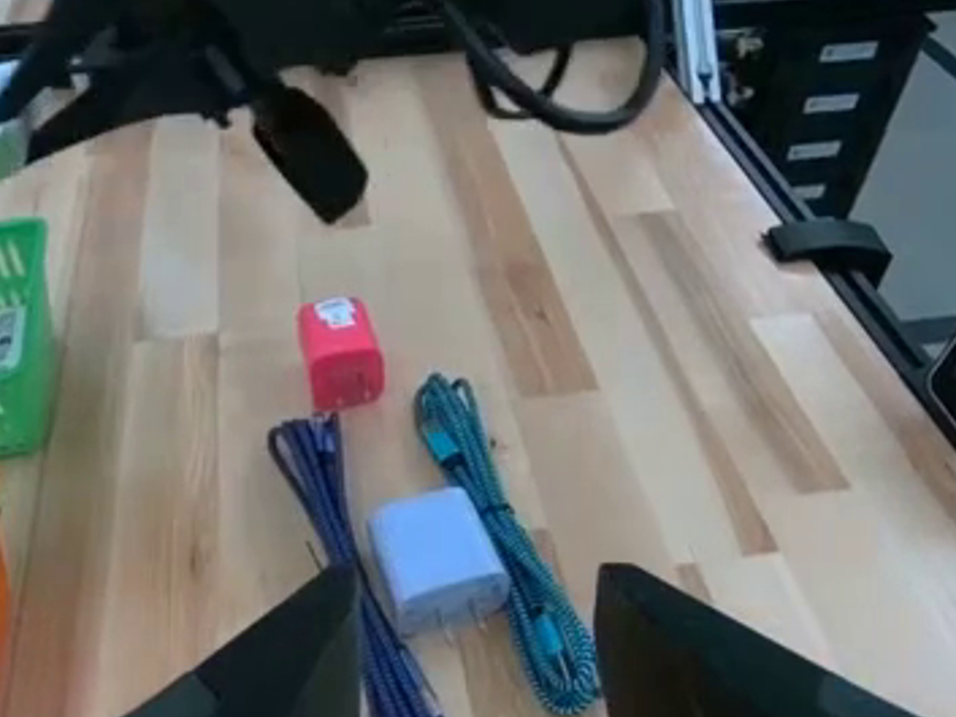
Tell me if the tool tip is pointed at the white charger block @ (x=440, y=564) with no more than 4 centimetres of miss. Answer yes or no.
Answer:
no
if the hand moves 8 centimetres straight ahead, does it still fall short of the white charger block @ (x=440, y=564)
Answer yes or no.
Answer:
yes
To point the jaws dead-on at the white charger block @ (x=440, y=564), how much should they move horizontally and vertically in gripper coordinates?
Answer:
0.1 centimetres to the right, 9.0 centimetres down
